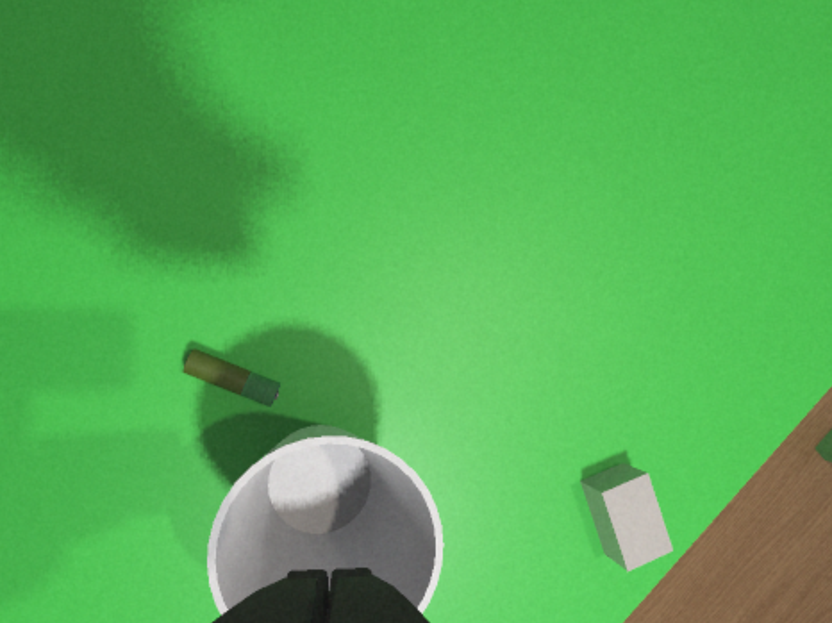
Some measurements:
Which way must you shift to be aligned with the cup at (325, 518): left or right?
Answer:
left
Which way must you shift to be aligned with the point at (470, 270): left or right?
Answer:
right
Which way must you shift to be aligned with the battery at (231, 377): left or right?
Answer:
left
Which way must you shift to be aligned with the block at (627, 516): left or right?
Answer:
right
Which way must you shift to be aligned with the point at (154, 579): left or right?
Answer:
left
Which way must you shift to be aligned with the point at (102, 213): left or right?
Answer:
left
